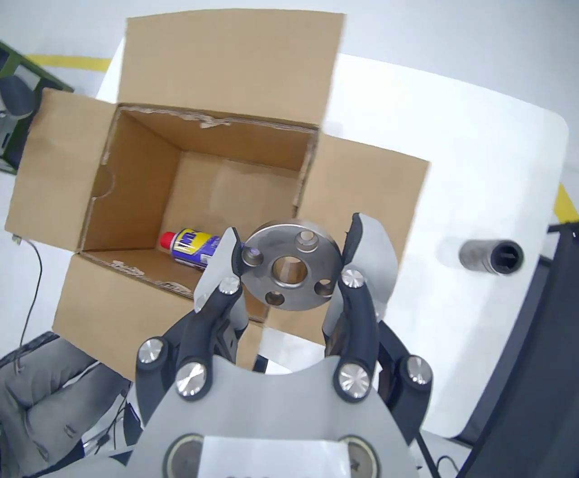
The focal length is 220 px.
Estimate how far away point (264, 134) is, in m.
0.283
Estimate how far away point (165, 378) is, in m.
0.066
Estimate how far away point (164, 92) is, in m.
0.277
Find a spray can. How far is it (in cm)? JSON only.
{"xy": [195, 246], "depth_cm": 36.3}
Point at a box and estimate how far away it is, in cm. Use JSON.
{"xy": [226, 59], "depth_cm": 25.1}
